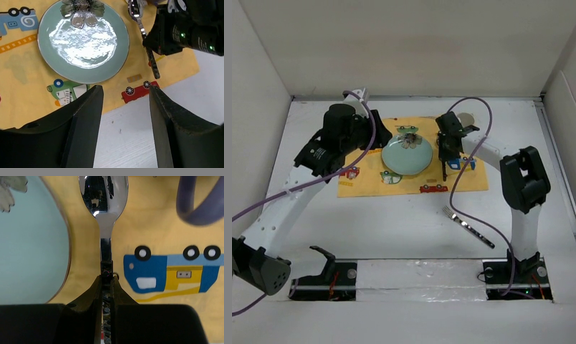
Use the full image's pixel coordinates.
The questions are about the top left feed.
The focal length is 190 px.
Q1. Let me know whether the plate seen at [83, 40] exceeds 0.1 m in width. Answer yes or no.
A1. yes

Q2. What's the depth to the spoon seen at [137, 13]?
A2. about 47.4 cm

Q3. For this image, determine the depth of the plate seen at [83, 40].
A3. about 42.7 cm

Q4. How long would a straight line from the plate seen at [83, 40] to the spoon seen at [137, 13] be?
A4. about 15.0 cm

